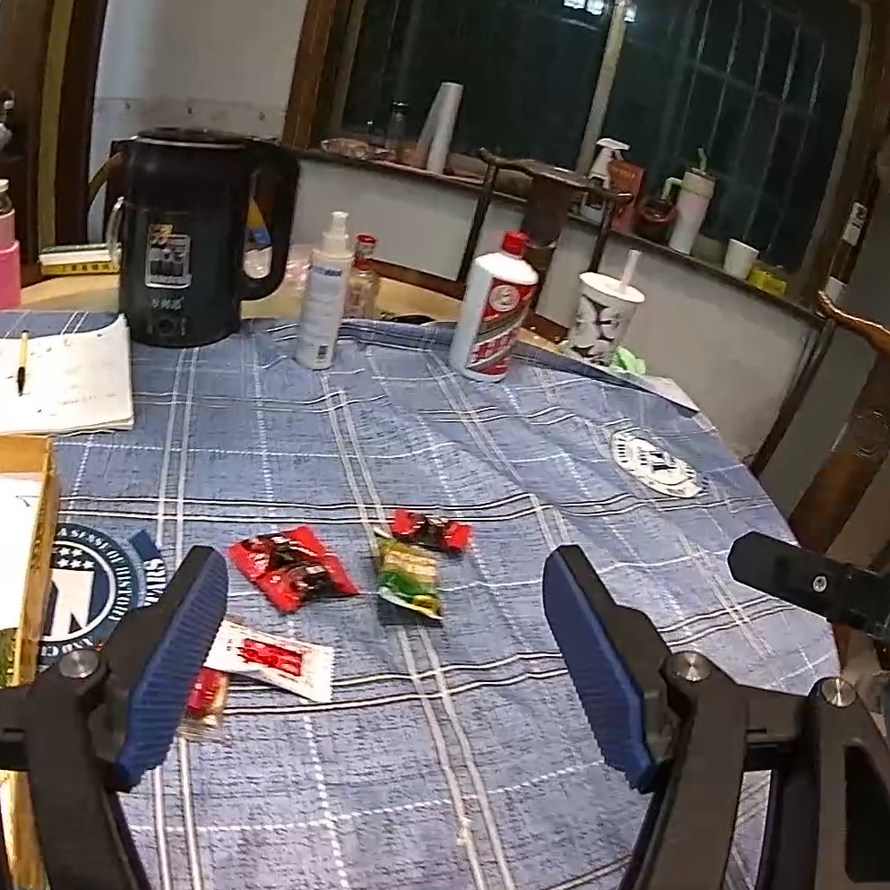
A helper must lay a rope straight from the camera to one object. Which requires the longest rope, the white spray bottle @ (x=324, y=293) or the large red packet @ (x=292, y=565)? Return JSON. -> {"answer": "the white spray bottle"}
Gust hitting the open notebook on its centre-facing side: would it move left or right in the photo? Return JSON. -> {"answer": "left"}
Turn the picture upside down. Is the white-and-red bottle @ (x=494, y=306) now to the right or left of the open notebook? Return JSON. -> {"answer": "left"}
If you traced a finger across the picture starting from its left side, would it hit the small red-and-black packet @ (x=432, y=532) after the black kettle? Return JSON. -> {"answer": "yes"}
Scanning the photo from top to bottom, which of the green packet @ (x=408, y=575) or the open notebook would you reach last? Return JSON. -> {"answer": "the green packet"}
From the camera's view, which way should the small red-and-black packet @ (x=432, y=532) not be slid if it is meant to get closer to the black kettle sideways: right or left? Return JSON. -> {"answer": "right"}
